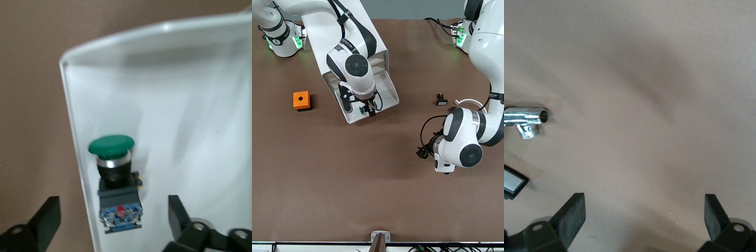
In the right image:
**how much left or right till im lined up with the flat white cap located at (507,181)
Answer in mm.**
210 mm left.

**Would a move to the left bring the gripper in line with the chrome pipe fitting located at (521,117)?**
Yes.

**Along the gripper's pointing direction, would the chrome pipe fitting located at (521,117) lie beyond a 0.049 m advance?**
Yes.

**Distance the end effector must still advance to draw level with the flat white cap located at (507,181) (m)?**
0.129 m.

